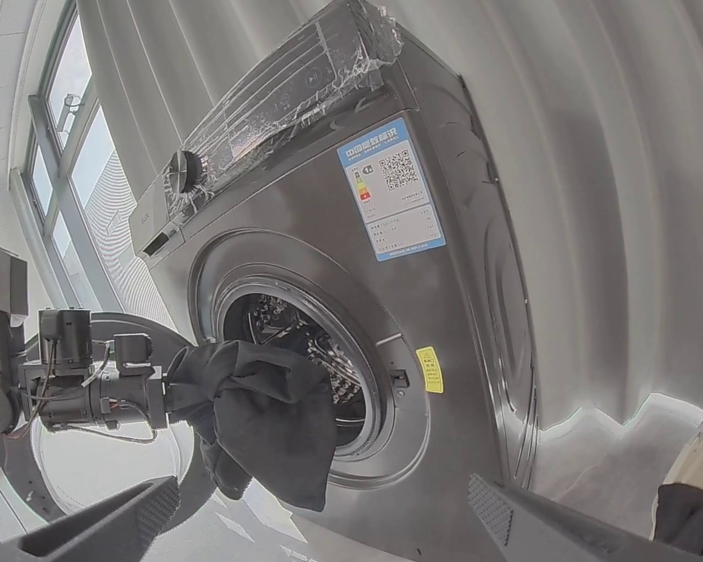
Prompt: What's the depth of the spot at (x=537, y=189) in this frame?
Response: Maybe 57.1 cm.

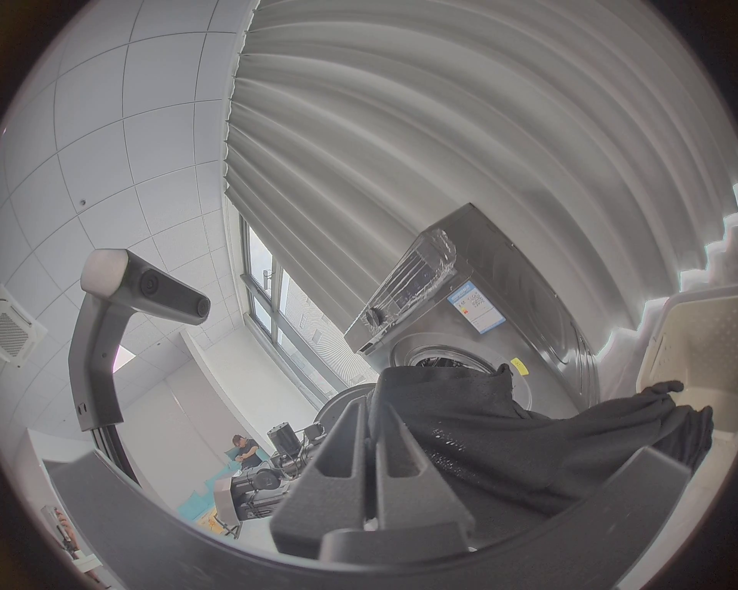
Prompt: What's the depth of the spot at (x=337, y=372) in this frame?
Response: Maybe 278.2 cm.

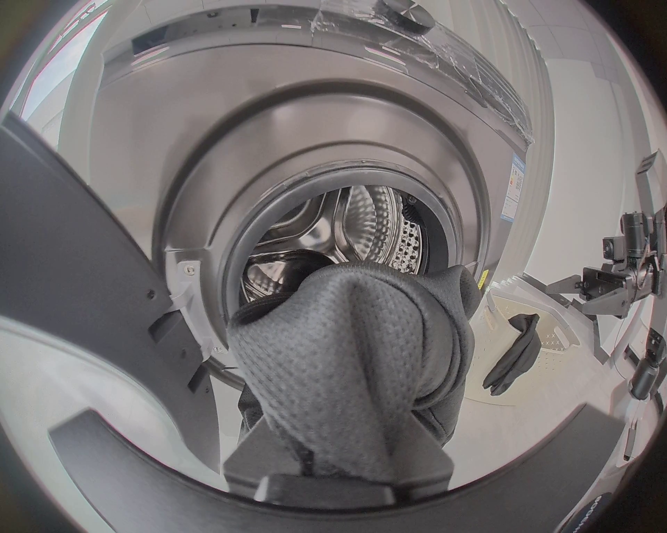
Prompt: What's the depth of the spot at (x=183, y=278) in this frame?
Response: Maybe 14.6 cm.

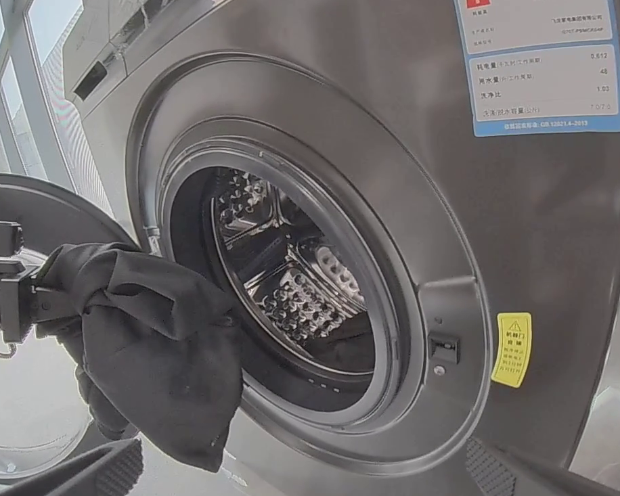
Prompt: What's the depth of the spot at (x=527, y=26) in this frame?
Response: Maybe 11.8 cm.

